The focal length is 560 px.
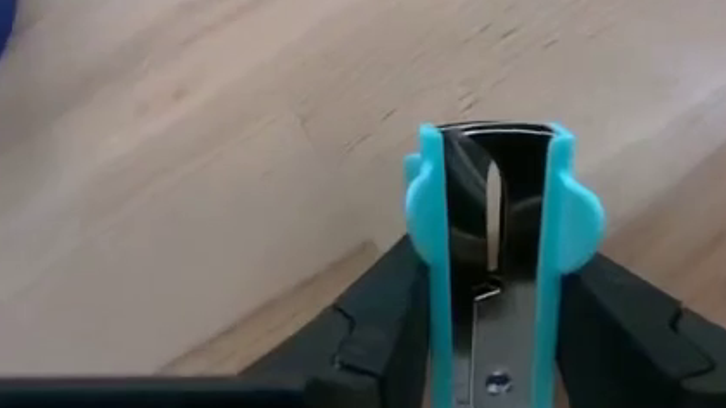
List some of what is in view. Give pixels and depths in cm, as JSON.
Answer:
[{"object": "teal staple remover", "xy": [495, 267], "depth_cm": 9.3}]

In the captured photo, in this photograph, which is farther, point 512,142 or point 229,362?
point 229,362

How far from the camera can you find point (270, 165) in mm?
117

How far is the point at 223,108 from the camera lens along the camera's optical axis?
0.118 metres

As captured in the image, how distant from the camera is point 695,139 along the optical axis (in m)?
0.107

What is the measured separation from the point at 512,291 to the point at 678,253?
0.139ft

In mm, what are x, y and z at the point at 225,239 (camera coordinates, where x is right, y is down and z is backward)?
(-27, 7, -119)

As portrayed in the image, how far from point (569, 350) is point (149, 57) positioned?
99mm

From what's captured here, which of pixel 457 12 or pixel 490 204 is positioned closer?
pixel 490 204

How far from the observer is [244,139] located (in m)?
0.118

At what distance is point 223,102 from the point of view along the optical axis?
11.8cm

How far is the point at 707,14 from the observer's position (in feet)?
0.348

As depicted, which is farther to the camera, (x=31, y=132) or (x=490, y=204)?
(x=31, y=132)

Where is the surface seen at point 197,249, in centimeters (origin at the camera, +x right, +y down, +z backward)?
(-3.3, 0.9, -12.0)

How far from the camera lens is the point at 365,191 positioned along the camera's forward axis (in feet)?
0.378

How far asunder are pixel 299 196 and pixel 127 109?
0.040 m

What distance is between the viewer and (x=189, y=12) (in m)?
0.119
